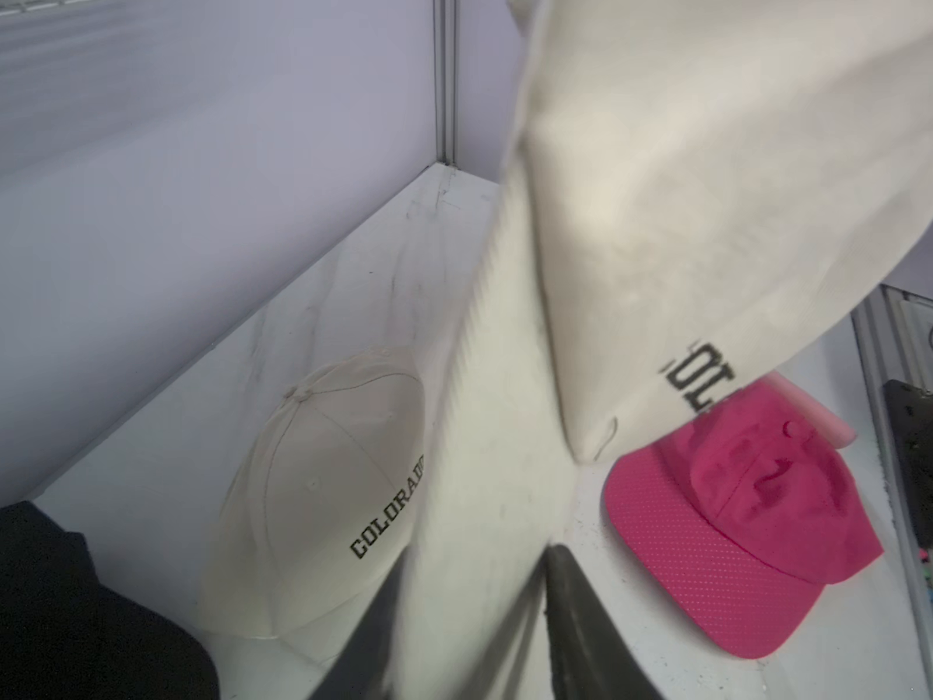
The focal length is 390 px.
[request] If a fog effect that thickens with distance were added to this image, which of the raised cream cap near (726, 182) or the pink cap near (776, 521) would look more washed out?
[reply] the pink cap
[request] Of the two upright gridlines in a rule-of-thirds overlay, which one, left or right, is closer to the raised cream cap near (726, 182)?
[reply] right
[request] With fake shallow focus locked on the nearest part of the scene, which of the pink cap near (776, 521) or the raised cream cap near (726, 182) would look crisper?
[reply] the raised cream cap
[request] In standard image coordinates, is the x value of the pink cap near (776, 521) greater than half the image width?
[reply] yes
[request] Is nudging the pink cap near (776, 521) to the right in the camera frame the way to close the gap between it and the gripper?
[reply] no
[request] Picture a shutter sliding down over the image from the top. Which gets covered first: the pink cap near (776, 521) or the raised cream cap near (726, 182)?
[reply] the raised cream cap
